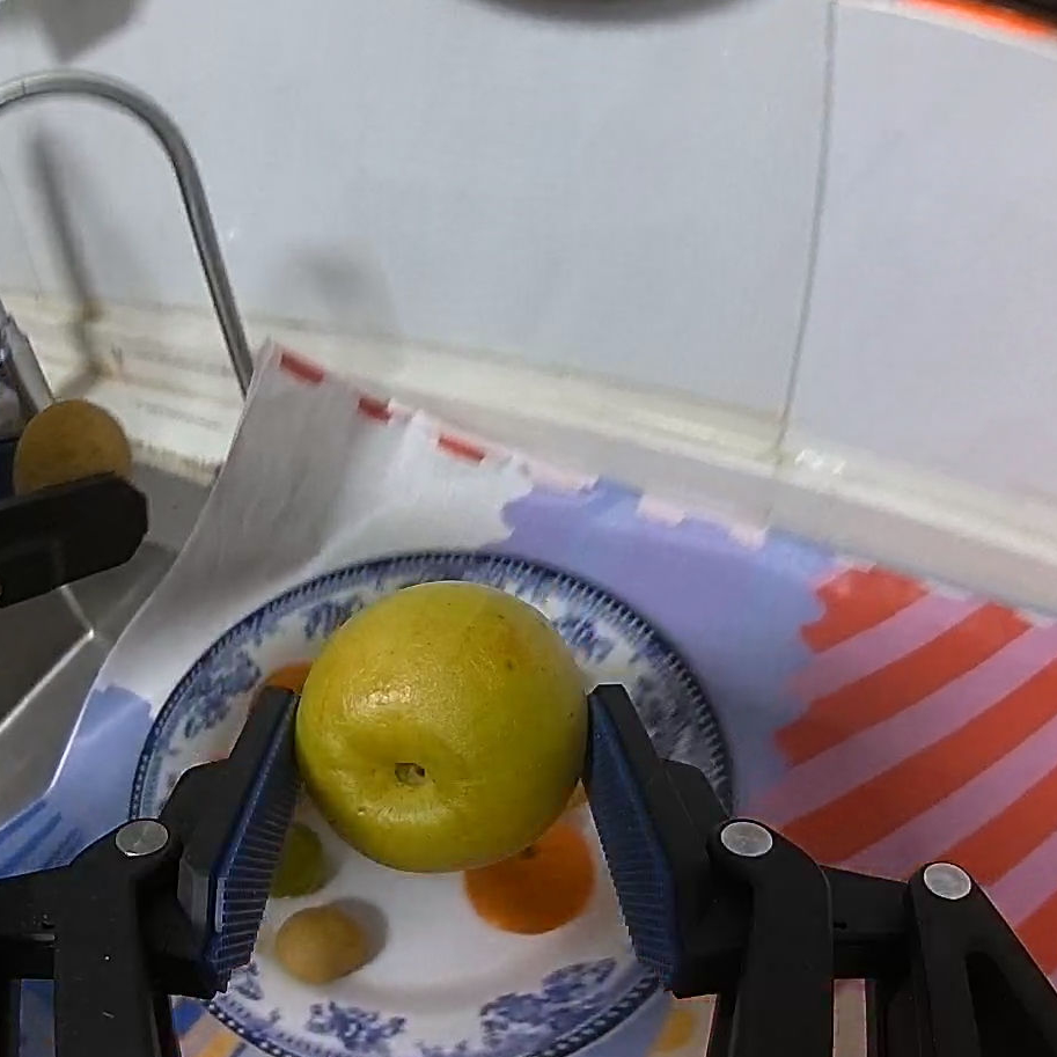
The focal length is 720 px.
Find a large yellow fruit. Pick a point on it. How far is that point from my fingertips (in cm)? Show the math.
Where the fingertips would meet: pixel (448, 706), depth ≈ 12.9 cm
Large yellow fruit: pixel (441, 713), depth ≈ 9.5 cm
Ahead = object depth - fingertip depth = 9.5 - 12.9 = -3.4 cm
Right of the fingertips ≈ -0.1 cm
Down from the fingertips ≈ -0.9 cm
Total distance = √(ahead² + right² + down²) = √((-3.4)² + (-0.1)² + (-0.9)²) = 3.5 cm
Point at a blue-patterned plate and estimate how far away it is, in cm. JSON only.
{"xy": [461, 1000], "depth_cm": 18.0}
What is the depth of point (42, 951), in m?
0.059
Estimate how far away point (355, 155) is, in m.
0.311
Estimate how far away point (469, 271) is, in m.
0.325
